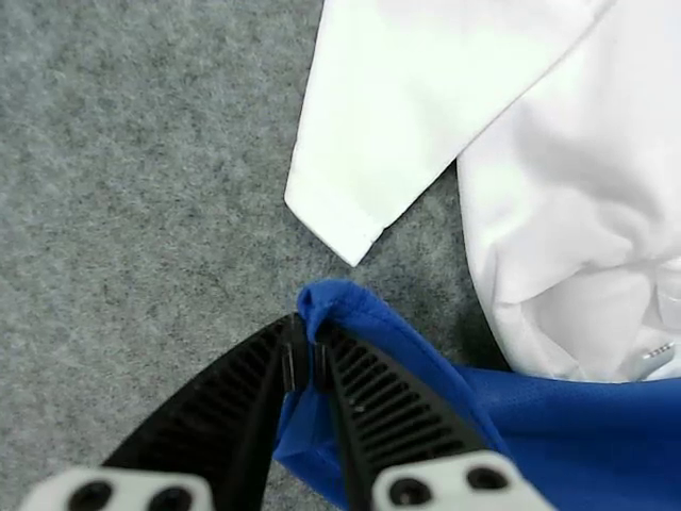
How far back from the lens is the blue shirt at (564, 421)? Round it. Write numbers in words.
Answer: six inches
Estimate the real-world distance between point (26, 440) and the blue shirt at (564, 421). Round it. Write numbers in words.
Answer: eight inches
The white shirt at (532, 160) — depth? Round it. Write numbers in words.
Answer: six inches
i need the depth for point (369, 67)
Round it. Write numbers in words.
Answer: six inches
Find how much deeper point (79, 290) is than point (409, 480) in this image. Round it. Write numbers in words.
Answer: four inches
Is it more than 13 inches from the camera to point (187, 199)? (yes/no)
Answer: no
